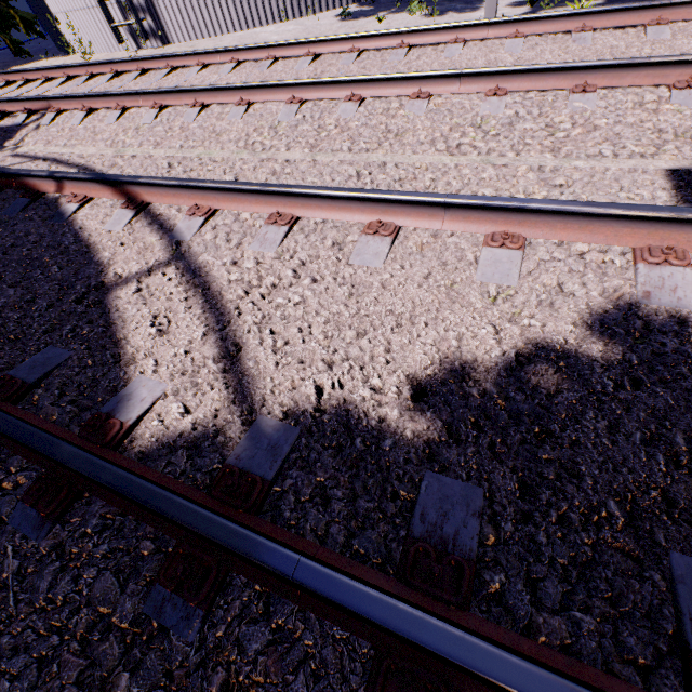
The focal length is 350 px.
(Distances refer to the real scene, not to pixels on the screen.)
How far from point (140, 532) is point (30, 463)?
75 cm

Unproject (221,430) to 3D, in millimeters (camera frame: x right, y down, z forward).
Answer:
(-578, 393, 1603)

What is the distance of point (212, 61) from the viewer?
6406 mm

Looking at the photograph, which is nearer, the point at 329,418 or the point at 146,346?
the point at 329,418

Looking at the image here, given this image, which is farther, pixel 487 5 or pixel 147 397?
pixel 487 5

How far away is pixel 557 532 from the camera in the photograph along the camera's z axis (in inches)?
46.0

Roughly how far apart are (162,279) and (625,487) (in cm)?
276

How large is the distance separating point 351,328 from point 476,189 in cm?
159

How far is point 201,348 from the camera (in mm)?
1961

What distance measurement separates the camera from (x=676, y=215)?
1.75m

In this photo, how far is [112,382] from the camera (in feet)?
6.21

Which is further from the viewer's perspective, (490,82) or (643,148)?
(490,82)

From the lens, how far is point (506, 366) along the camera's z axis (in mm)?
1603

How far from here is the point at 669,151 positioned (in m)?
2.69

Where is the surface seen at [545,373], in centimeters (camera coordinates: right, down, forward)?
(89, 12, 155)

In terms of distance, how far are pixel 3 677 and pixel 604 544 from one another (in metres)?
2.06

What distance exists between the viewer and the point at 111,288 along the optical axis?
246 cm

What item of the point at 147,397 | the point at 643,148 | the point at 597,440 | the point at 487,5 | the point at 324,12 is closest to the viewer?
the point at 597,440

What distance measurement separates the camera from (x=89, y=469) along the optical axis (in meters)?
1.33

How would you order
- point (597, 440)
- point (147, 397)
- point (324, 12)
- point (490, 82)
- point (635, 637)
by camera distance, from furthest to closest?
point (324, 12) → point (490, 82) → point (147, 397) → point (597, 440) → point (635, 637)

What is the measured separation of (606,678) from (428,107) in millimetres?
4409

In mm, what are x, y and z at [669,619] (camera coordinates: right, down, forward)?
(934, 788, 998)

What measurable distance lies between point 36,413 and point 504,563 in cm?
229
